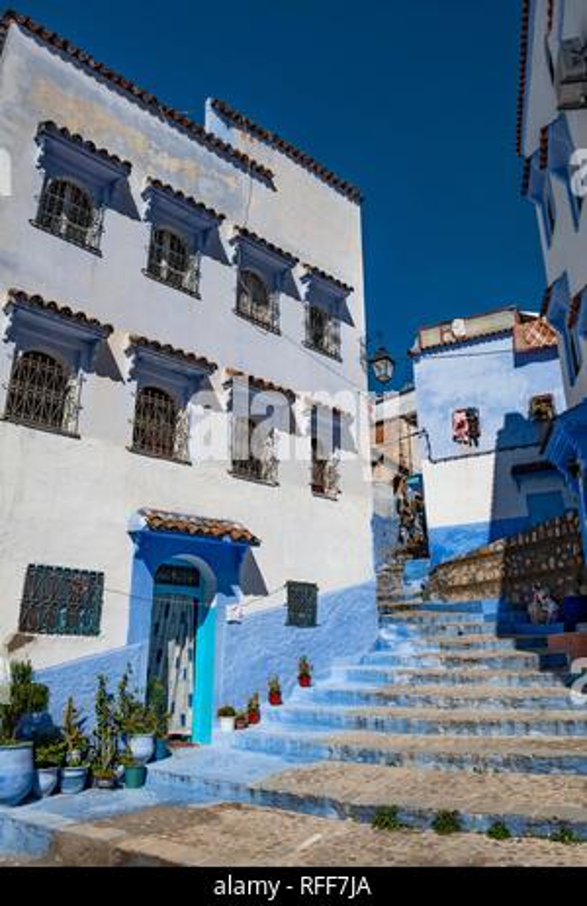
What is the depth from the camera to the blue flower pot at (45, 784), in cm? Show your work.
Edges: (47, 768), (47, 797)
Physical span parallel to the image plane ≈ 36.4 cm
Span in pixels = 797 - 768 = 29 px
Focal length ≈ 620 px
Depth = focal length * physical span / span in pixels = 620 * 36.4 / 29 = 778.2 cm
